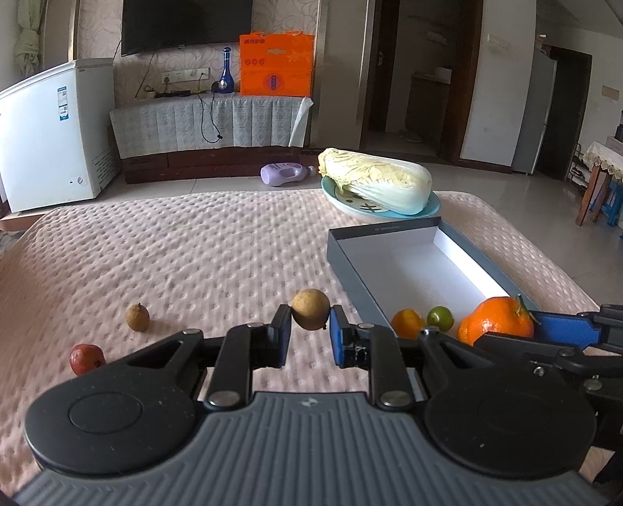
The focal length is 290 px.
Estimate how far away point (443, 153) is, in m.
2.52
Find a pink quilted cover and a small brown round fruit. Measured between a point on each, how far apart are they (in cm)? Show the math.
Pink quilted cover: at (210, 262), depth ≈ 33.7 cm
Small brown round fruit: at (310, 304), depth ≈ 15.2 cm
Gap in the image plane ≈ 12.1 cm
Depth gap = 33.7 - 15.2 = 18.5 cm
Total distance = √(gap in the image plane² + depth gap²) = √(12.1² + 18.5²) = 22.1 cm
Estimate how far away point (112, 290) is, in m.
0.28
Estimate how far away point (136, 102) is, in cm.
159.1
